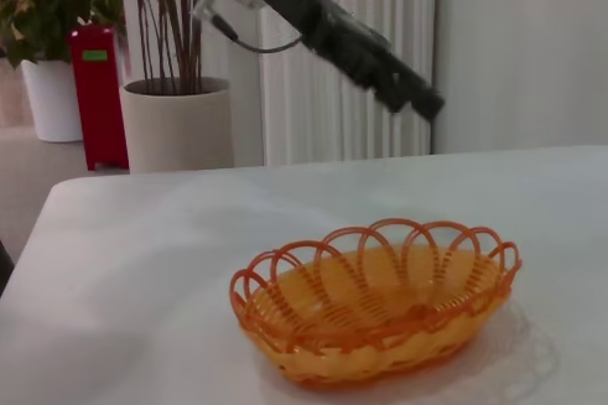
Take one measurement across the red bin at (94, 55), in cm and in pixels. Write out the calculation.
Physical size ~ 58.9 cm
Edges: (90, 24), (110, 164)
Apparent size = sqrt((110 - 90)**2 + (164 - 24)**2) = 141 px
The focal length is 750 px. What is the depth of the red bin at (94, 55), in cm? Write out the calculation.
Depth = focal length * physical size / apparent size = 750 * 58.9 / 141 = 313.3 cm
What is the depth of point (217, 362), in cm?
39.3
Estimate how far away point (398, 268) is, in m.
0.451
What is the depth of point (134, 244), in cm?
54.7
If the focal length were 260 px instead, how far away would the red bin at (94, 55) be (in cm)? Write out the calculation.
Depth = focal length * physical size / apparent size = 260 * 58.9 / 141 = 108.6 cm
